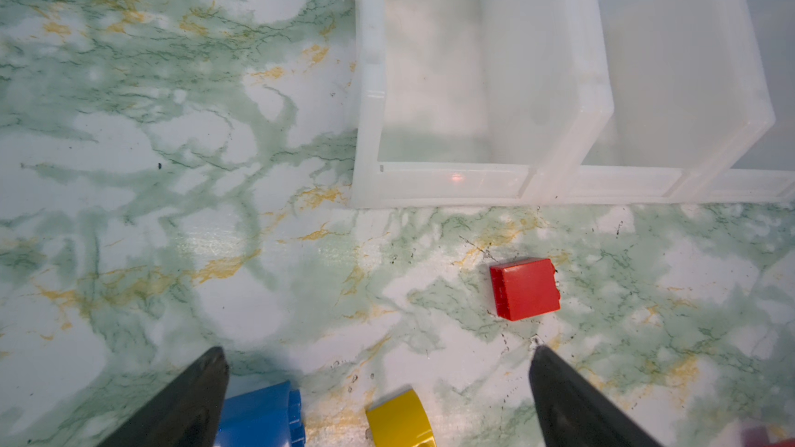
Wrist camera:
Input: Nudging the red lego at (525, 290) so it sits further from the image's vertical centre line means moving it which way, left or right?
Output: Right
Input: If the items were numbered upward starting from the bottom of the picture, which of the yellow lego at (399, 420) or the red lego at (525, 290) gets the smaller number?
Output: The yellow lego
Input: Is it wrong to say that the red lego at (525, 290) sits left of the yellow lego at (399, 420) from the camera's point of view?
Output: Yes
Input: Sorting the red lego at (525, 290) and the yellow lego at (399, 420) by pixel row counted from the top, largest first, which ends up first in the list: the red lego at (525, 290) or the yellow lego at (399, 420)?
Output: The yellow lego
